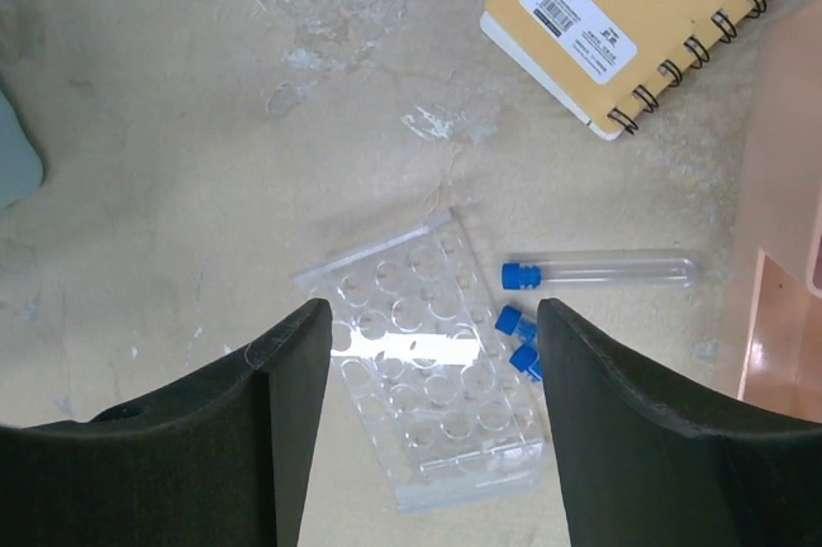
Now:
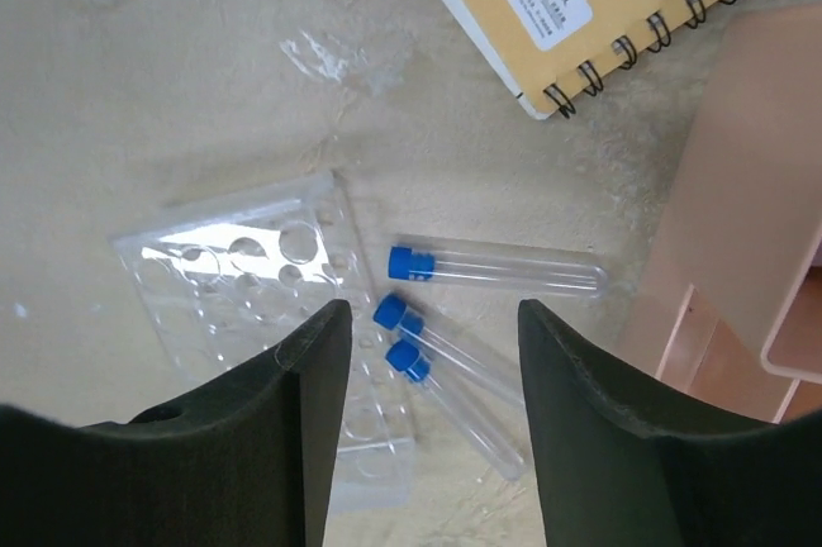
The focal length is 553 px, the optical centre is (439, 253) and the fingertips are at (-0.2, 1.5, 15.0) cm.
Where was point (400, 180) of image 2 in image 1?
[504, 208]
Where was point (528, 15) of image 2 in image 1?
[585, 60]
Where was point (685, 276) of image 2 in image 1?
[757, 247]
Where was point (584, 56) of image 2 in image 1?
[636, 82]
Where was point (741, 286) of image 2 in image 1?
[790, 236]
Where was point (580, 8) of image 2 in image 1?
[626, 46]
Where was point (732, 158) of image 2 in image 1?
[774, 138]
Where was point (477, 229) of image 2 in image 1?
[573, 240]
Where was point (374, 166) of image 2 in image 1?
[481, 200]
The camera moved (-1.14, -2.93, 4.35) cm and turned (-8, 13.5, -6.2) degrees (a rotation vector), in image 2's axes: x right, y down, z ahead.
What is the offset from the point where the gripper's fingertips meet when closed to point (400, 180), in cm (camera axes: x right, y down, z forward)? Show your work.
Same point in image 1: (504, 208)
Lens distortion: small
Corrected for the turn = (504, 208) rotated by (8, -13.5, 6.2) degrees = (382, 129)
Parallax in y = 129 - 180 = -51 px
Pixels from centre = 129 - 253 = -124 px
Depth = (focal length × move down - pixels from centre × move ahead) / parallax = (553 × (-2.93) - (-124) × 4.35) / (-51) = (-1620.29 - (-539.4)) / (-51) = -1080.89 / (-51) = 21.2 cm
Right of the camera = (x - centre x) × depth / focal length = (400 - 439) × 21.2 / 553 = -1.5 cm
Down from the camera = (y - centre y) × depth / focal length = (180 - 253) × 21.2 / 553 = -2.8 cm
From the fingertips = (right, down, depth) - fingertips = (-1.5, -2.8, 21.2) - (-0.2, 1.5, 15.0) = (-1.3, -4.3, 6.2) cm
Between the fingers? no
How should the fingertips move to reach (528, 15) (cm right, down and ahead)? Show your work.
Same point in image 1: (585, 60)
Lens distortion: small
Corrected for the turn = (585, 60) rotated by (8, -13.5, 6.2) degrees = (480, -12)
Parallax in x = 480 - 528 = -48 px
Pixels from centre = 480 - 439 = 41 px
Depth = (focal length × move right - pixels from centre × move ahead) / parallax = (553 × (-1.14) - 41 × 4.35) / (-48) = (-630.42 - 178.35) / (-48) = -808.77 / (-48) = 16.8 cm
Right of the camera = (x - centre x) × depth / focal length = (528 - 439) × 16.8 / 553 = 2.7 cm
Down from the camera = (y - centre y) × depth / focal length = (15 - 253) × 16.8 / 553 = -7.2 cm
From the fingertips = (right, down, depth) - fingertips = (2.7, -7.2, 16.8) - (-0.2, 1.5, 15.0) = (2.9, -8.7, 1.8) cm
Between the fingers? no
